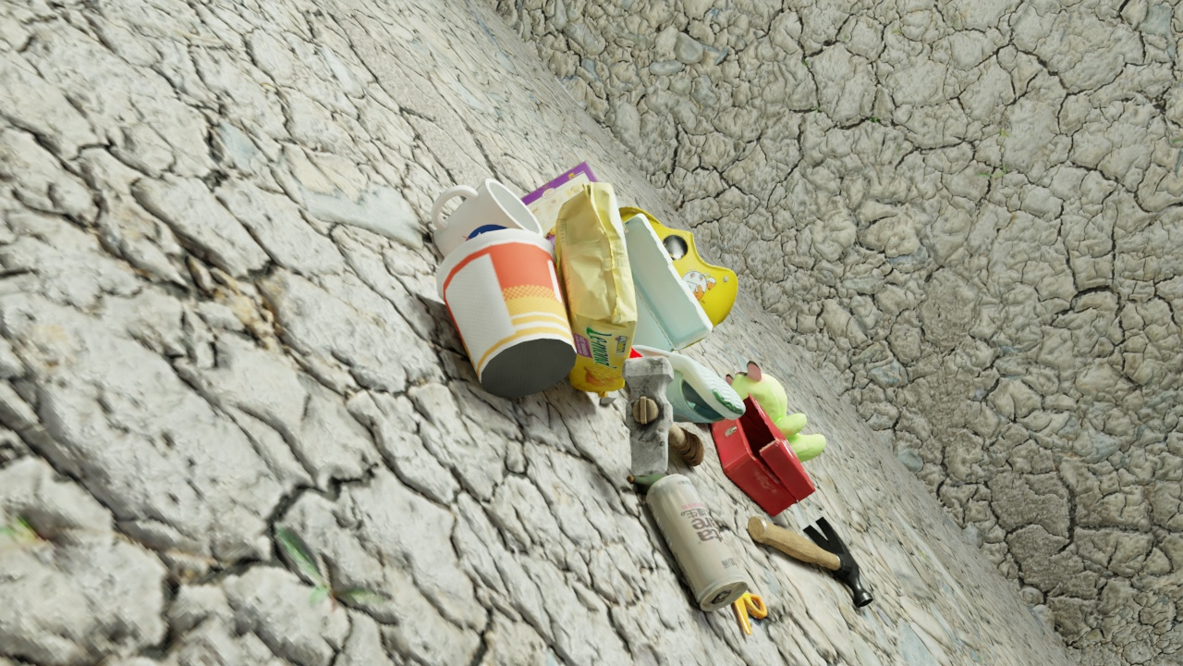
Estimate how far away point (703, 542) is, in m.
0.844
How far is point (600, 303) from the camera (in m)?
0.891
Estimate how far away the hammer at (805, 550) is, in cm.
122.2
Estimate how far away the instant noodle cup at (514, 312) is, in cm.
82.4
